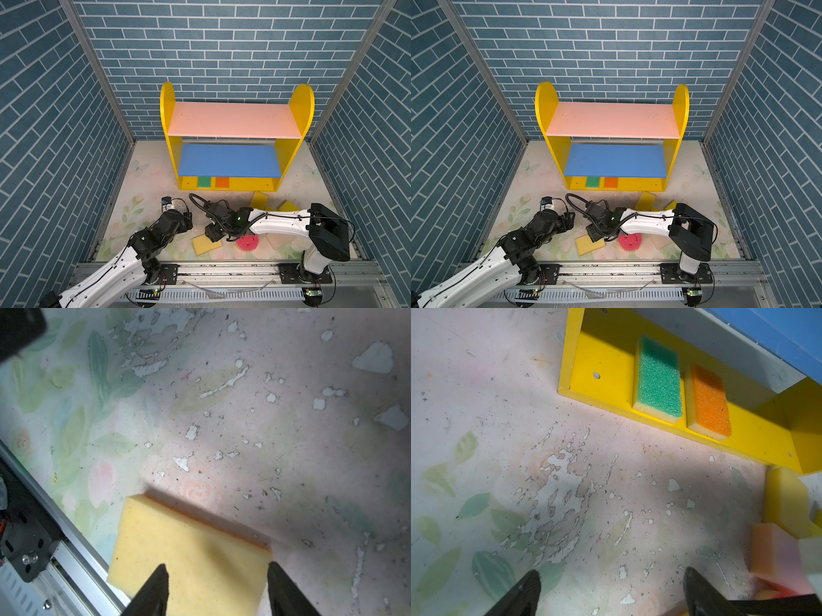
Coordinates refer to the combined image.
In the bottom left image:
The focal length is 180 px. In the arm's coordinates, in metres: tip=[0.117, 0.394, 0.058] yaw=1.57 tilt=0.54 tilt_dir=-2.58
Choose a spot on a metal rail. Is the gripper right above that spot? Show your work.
Metal rail: at (73, 552)
Going straight down, the gripper lands at: (225, 551)
Error right in the picture ≈ -0.170 m
Error up in the picture ≈ -0.029 m
Picture right, in the arm's axes = (cos(yaw), sin(yaw)) = (cos(1.57), sin(1.57)) = (0.001, 1.000)
Picture up, in the arm's axes = (-sin(yaw), cos(yaw)) = (-1.000, 0.001)
Move = error right · picture right + error up · picture up = -0.170 · (0.001, 1.000) + (-0.029) · (-1.000, 0.001) = (0.029, -0.170) m
New position = tip + move = (0.117, 0.394) + (0.029, -0.170) = (0.146, 0.224) m
Length of the move = √(0.029² + (-0.170)²) = 0.172 m
Lined up (within 0.02 m)? 0.172 ≥ 0.02, so no
